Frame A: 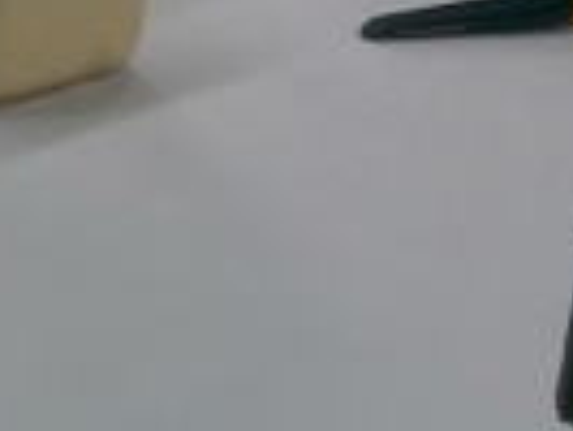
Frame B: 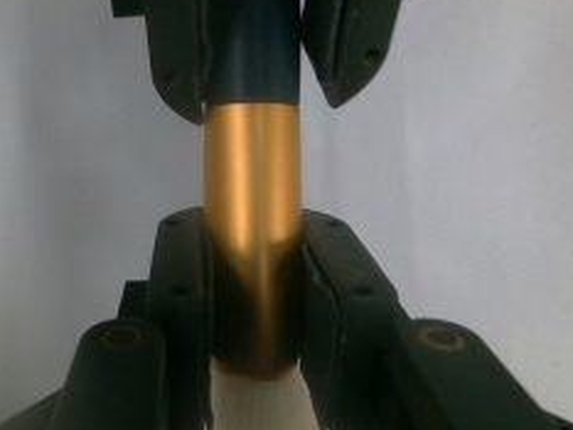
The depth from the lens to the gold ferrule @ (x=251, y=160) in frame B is 8 cm.
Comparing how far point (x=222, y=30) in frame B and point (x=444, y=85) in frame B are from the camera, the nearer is point (x=222, y=30) in frame B.
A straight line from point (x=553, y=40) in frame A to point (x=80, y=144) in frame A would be 23 cm long.
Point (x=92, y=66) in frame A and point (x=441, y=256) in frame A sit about 13 cm from each other.
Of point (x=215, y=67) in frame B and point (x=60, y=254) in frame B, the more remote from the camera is point (x=60, y=254) in frame B.
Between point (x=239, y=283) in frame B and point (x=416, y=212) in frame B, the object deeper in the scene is point (x=416, y=212) in frame B.
